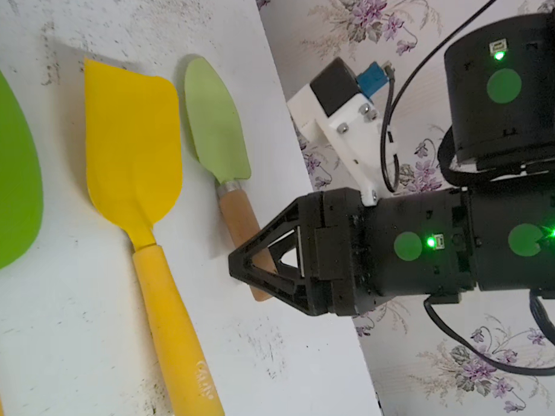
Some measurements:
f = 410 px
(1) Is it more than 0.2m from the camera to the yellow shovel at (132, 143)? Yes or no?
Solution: Yes
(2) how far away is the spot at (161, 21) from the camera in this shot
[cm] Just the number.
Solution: 32.8
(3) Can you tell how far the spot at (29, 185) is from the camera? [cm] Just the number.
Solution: 20.0
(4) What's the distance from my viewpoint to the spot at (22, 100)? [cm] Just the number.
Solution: 22.1
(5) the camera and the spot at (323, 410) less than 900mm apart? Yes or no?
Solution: Yes
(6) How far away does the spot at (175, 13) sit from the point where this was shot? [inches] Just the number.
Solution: 13.6
